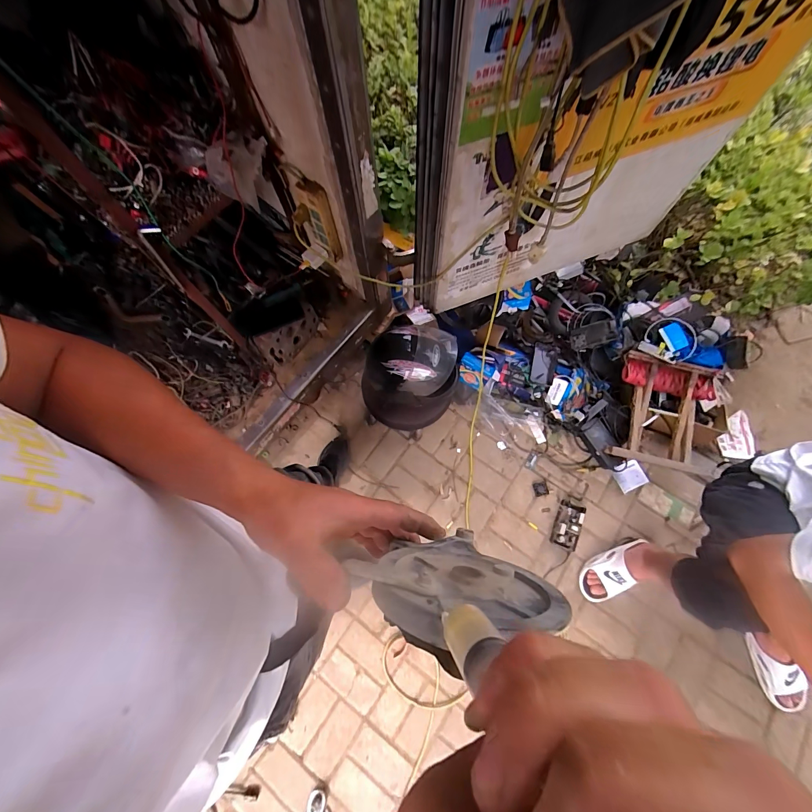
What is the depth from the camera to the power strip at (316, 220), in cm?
96.2
